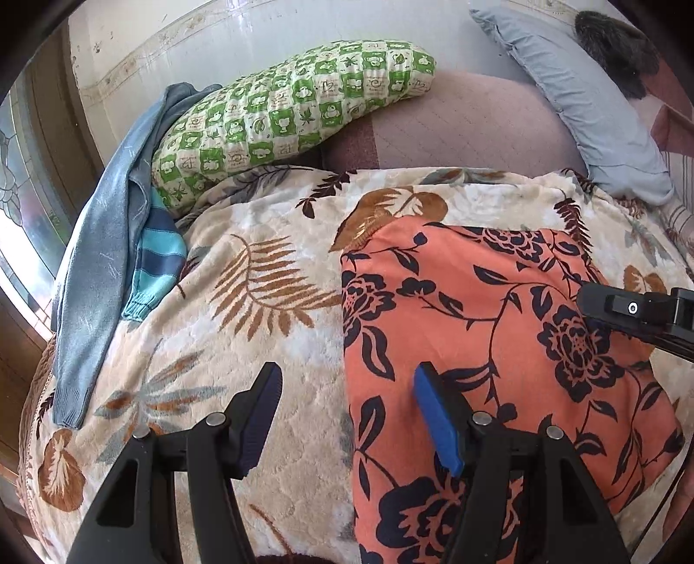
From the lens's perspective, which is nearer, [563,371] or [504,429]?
[504,429]

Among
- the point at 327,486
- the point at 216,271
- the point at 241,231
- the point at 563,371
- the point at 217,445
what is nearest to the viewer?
the point at 217,445

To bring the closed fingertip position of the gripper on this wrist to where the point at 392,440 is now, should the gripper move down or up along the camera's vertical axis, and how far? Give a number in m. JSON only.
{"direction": "down", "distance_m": 0.030}

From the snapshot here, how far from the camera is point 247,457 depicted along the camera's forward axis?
6.6 cm

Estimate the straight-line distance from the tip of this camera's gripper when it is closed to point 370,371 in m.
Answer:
0.015

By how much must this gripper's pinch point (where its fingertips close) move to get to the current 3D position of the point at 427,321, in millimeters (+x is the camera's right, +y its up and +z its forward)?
(49, 21, 22)

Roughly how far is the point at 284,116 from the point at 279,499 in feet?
1.420

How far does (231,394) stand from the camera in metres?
0.186

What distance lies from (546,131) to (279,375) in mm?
605

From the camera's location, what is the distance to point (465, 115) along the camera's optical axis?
358mm

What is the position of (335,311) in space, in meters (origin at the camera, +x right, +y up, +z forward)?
(-0.009, -0.011, 0.234)

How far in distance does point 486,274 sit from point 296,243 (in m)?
0.218

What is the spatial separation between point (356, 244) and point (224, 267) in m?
0.160

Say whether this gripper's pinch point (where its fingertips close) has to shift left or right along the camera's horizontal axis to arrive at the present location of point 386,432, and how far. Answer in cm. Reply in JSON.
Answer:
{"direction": "right", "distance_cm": 1.9}

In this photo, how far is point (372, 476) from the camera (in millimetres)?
100

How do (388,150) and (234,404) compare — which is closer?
(234,404)

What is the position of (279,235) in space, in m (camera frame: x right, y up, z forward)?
(-0.086, 0.082, 0.329)

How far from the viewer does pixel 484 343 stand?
0.135 metres

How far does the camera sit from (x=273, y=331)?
0.224 m

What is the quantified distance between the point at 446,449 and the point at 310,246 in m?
0.268

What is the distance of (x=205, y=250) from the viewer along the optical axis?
31.8 centimetres

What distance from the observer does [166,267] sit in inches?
12.08

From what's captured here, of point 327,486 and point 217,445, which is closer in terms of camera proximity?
point 217,445

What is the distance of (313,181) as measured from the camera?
15.27 inches

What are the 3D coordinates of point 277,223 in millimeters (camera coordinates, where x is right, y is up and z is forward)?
(-93, 102, 342)

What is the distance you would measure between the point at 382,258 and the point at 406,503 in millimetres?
165

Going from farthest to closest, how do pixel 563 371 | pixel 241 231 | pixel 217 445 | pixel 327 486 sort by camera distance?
pixel 241 231 → pixel 327 486 → pixel 563 371 → pixel 217 445
